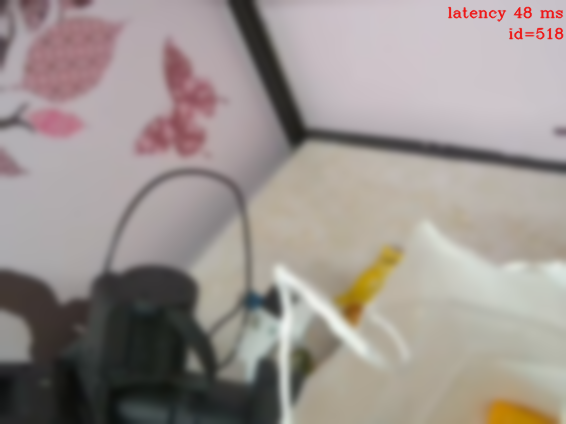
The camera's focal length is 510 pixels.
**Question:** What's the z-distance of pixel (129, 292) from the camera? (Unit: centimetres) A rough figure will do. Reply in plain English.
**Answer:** The distance from the camera to pixel (129, 292) is 34 centimetres.

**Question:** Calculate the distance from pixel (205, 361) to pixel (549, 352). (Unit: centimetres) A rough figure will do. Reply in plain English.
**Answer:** Straight-line distance, pixel (205, 361) to pixel (549, 352): 23 centimetres.

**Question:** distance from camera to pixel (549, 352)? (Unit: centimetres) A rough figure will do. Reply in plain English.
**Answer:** From the lens, pixel (549, 352) is about 31 centimetres away.

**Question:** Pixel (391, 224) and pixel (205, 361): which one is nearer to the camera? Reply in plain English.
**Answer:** Of pixel (391, 224) and pixel (205, 361), the lower depth value goes to pixel (205, 361).

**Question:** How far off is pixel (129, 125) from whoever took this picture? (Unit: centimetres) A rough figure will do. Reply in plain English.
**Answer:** Measured from the camera, pixel (129, 125) is 76 centimetres away.

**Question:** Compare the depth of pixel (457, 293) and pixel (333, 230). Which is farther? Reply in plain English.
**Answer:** As for pixel (457, 293) and pixel (333, 230), the farther away is pixel (333, 230).

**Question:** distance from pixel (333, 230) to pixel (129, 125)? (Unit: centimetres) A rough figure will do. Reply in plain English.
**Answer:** Pixel (129, 125) lies at a distance from pixel (333, 230) of about 34 centimetres.

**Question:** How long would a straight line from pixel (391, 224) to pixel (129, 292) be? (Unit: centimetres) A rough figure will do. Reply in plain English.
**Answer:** Measured point to point, pixel (391, 224) and pixel (129, 292) are 43 centimetres apart.

